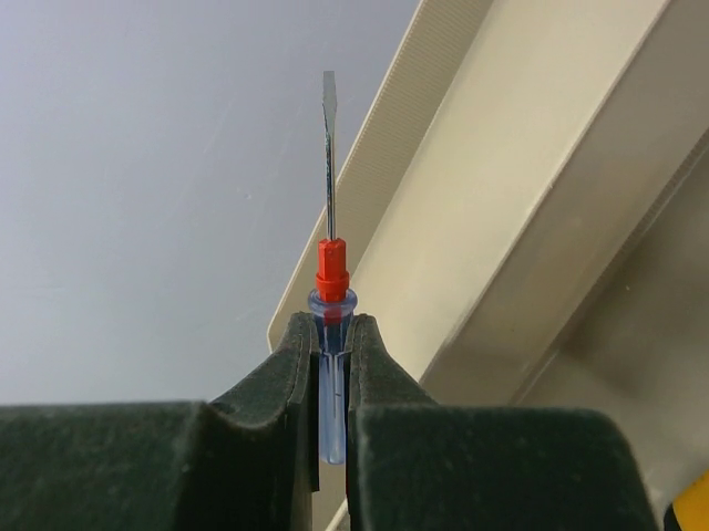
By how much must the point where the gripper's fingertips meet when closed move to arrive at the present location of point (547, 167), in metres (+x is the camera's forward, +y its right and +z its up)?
(0.030, 0.085, 0.061)

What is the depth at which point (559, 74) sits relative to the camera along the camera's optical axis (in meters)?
0.188

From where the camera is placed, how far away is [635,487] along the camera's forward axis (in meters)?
0.030

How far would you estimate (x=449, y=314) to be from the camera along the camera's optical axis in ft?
0.680

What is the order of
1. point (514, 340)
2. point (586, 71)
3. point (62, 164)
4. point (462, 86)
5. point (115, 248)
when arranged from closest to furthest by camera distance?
point (514, 340), point (586, 71), point (462, 86), point (62, 164), point (115, 248)

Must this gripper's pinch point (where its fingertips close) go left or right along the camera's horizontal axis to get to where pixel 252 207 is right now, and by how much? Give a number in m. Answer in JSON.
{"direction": "left", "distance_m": 0.104}

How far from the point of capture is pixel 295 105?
42.3 cm

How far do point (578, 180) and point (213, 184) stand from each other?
1.225 ft

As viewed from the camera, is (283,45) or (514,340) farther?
(283,45)

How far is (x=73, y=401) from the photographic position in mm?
483

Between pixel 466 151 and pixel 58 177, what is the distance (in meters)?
0.366

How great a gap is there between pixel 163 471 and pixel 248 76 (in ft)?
1.400

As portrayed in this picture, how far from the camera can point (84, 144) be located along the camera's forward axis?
15.17 inches

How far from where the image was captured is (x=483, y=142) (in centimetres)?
22.2

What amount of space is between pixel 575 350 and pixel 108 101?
0.409 metres

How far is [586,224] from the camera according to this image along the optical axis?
0.447ft

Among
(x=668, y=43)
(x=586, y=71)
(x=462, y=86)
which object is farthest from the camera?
(x=462, y=86)

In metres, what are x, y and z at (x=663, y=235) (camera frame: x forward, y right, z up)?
(0.184, 0.131, 0.014)

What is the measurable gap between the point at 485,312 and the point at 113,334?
0.450m

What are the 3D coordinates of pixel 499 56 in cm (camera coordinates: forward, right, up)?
(23.0, 7.5, 11.3)

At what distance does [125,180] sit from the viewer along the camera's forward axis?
40.7cm

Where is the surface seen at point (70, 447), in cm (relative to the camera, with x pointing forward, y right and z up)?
(3.1, -2.1, -1.3)

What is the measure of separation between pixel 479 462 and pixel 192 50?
43.3 cm

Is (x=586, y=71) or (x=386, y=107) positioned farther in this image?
(x=386, y=107)

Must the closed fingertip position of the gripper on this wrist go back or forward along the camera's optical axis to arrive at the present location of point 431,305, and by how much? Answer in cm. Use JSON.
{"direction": "forward", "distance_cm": 7.2}

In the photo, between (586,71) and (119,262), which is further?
(119,262)

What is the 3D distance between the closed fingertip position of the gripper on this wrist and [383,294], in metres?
0.119
